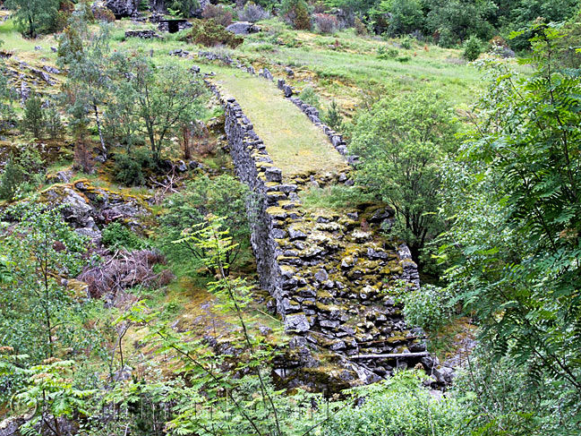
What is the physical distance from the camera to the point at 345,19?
42.4 m

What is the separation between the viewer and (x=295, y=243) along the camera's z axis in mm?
10022

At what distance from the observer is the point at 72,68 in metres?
15.9

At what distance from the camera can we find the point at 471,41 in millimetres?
30322

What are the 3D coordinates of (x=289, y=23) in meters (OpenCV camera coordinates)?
(-0.07, -15.90, 37.95)

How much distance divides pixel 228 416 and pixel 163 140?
13.9 m

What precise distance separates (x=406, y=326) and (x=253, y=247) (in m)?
4.86

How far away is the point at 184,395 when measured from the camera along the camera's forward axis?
15.4 ft

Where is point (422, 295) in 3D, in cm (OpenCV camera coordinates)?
(182, 108, 641)

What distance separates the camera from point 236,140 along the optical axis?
16360 mm

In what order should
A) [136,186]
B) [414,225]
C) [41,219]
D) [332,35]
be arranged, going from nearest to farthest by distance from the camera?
[41,219]
[414,225]
[136,186]
[332,35]

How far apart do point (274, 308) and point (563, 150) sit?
7686mm

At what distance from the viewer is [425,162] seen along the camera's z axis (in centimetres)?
1080

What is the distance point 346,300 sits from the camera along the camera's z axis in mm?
9264

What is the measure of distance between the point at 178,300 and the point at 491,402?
791 centimetres

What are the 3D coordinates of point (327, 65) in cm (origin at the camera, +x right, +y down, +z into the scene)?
(207, -858, 2612)

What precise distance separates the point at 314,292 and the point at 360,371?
175cm

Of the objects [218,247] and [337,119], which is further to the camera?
[337,119]

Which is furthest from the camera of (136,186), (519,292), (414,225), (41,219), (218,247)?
(136,186)

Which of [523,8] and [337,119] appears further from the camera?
[523,8]

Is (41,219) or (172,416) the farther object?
(41,219)

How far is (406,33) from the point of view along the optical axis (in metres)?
40.7

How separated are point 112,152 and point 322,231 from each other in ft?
30.8
